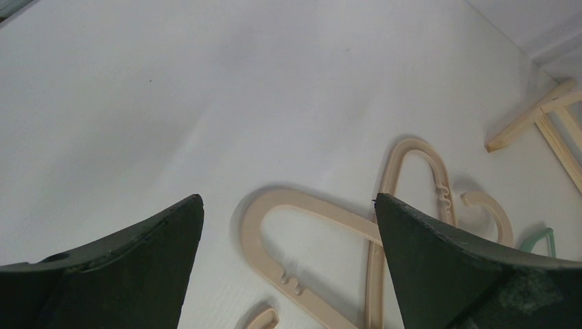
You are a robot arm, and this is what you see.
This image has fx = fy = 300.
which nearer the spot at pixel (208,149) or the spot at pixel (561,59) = spot at pixel (208,149)
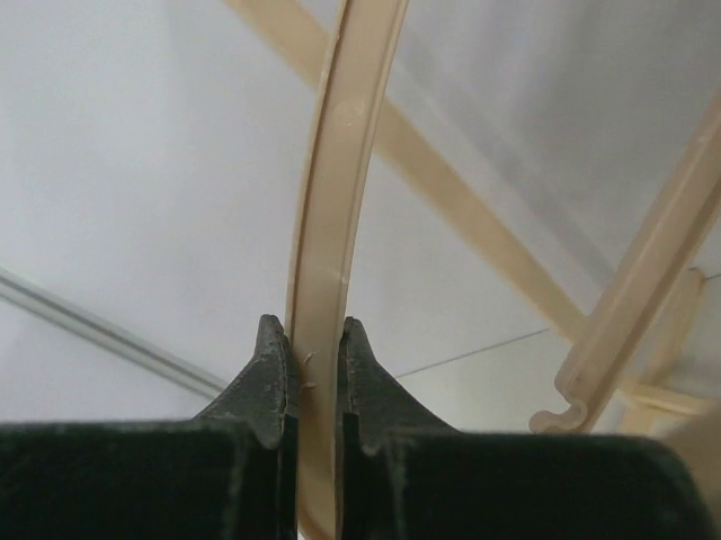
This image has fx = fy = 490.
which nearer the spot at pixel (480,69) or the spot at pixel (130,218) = spot at pixel (480,69)
